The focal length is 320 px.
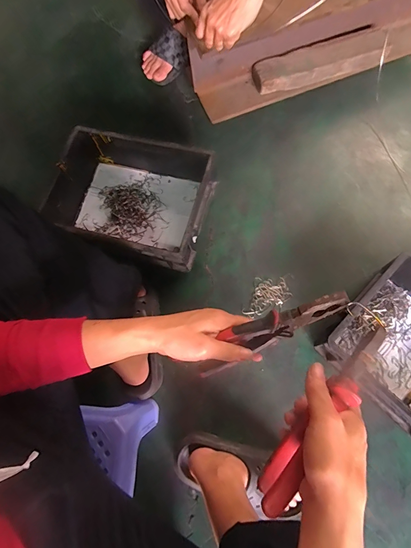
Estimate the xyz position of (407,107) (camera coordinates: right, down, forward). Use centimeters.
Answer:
(50.4, -41.5, 79.3)

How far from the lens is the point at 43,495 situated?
0.340 m

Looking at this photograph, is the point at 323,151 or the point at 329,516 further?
the point at 323,151

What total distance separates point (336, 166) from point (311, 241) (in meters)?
0.213

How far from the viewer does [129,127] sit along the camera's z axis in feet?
2.997

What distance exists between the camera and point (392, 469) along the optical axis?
1.943 feet

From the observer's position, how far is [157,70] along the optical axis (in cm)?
86.1

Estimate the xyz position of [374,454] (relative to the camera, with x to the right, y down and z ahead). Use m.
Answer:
(0.323, 0.343, 0.606)

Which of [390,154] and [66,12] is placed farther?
[66,12]

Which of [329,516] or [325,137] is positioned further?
[325,137]

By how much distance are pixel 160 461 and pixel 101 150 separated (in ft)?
2.270

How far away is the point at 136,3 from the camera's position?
0.967 meters

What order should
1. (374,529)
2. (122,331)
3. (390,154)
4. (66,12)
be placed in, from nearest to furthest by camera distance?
(122,331) < (374,529) < (390,154) < (66,12)

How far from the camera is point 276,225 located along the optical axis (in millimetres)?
740

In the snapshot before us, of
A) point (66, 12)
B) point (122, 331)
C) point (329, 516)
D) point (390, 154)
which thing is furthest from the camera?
point (66, 12)

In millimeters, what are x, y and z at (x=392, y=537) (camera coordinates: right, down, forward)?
(330, 466, 563)

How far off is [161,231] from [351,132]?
540 millimetres

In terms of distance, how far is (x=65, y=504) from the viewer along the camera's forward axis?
347 millimetres

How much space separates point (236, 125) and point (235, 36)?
25.7 centimetres

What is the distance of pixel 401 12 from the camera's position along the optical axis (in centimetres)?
87.4

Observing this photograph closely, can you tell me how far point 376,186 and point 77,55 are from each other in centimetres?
99.4

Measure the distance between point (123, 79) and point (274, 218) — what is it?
0.609m

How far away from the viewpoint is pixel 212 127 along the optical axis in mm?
836
